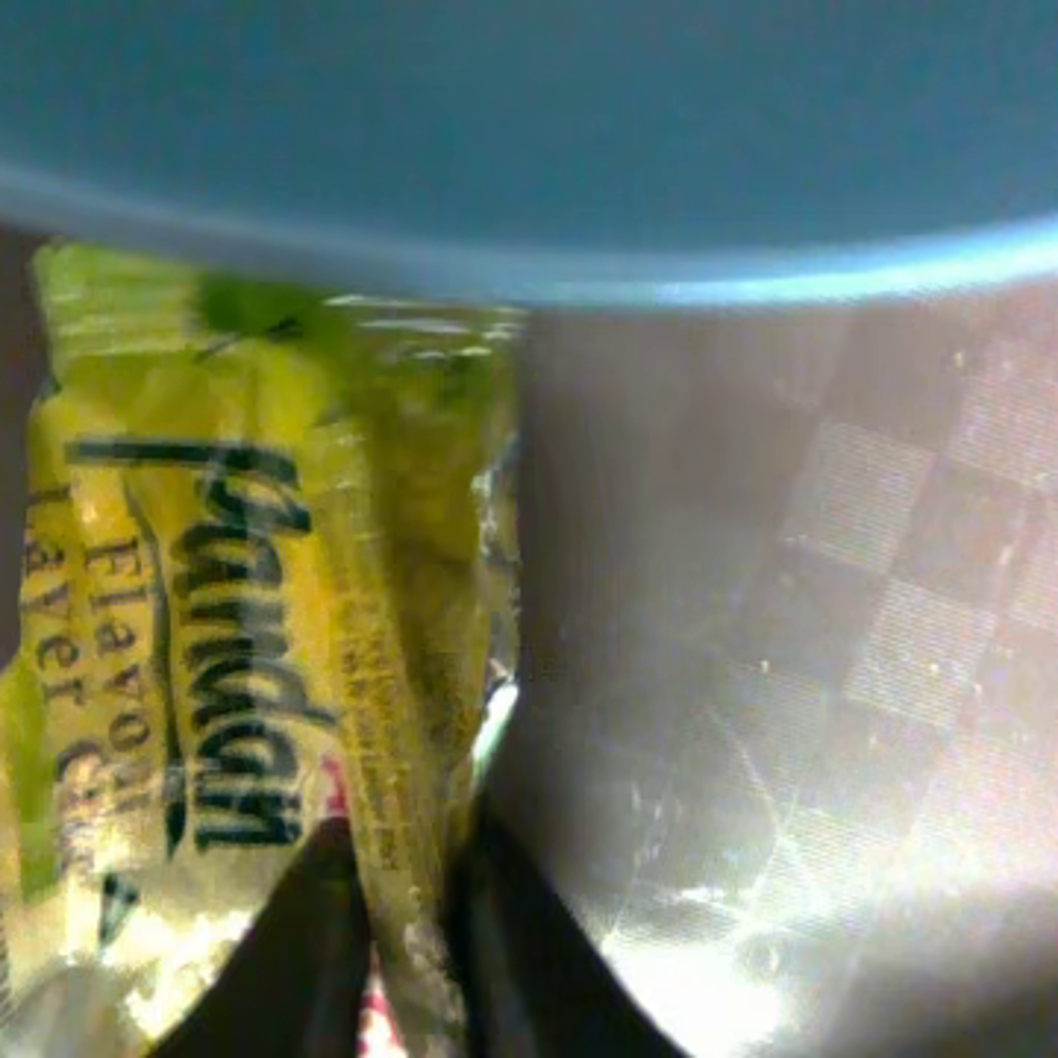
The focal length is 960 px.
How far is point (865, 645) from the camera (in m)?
0.093
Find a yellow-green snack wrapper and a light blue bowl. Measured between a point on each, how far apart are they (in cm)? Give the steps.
Yellow-green snack wrapper: at (242, 692), depth ≈ 8.3 cm
Light blue bowl: at (551, 177), depth ≈ 4.6 cm
Offset in the image plane ≈ 3.8 cm
Depth offset = 8.3 - 4.6 = 3.7 cm
Distance = √(offset in the image plane² + depth offset²) = √(3.8² + 3.7²) = 5.3 cm
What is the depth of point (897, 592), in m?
0.092
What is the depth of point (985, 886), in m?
0.097
